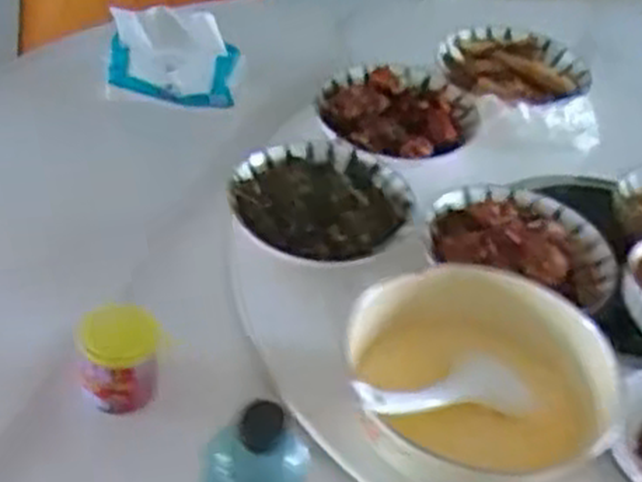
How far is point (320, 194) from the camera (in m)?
0.869
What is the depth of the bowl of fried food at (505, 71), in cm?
108.5
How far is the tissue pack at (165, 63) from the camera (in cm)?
106.4
